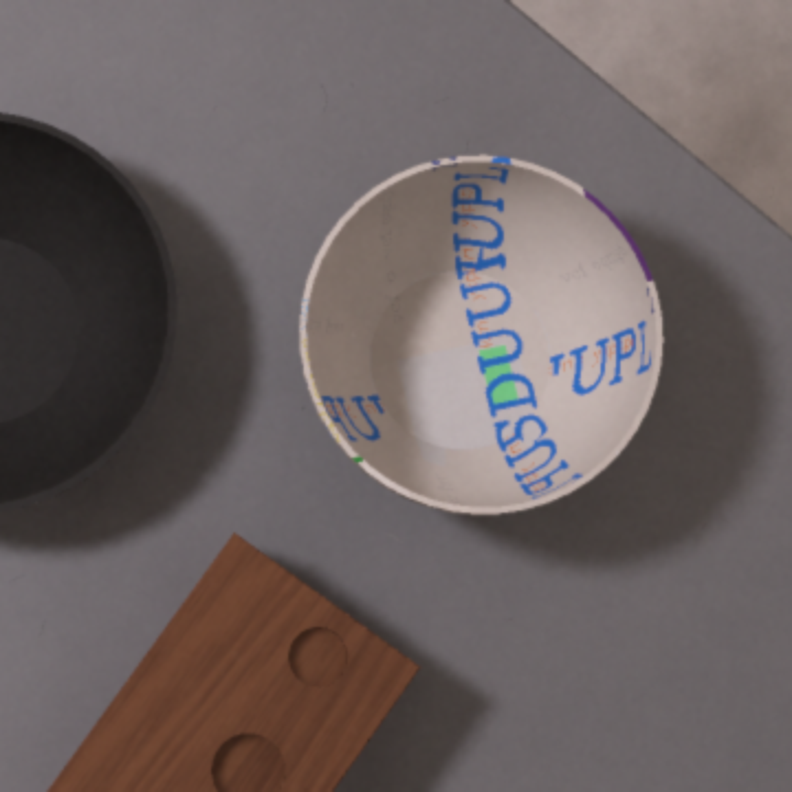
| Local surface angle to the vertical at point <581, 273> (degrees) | 29 |
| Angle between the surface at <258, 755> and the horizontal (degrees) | 0 |
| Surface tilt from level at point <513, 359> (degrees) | 0 |
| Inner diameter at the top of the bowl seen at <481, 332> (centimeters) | 10.0 |
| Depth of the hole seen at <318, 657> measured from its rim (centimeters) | 0.4 |
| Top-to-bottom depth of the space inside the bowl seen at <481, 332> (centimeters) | 5.0 |
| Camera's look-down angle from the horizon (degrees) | 81 |
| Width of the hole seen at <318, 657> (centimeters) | 1.7 |
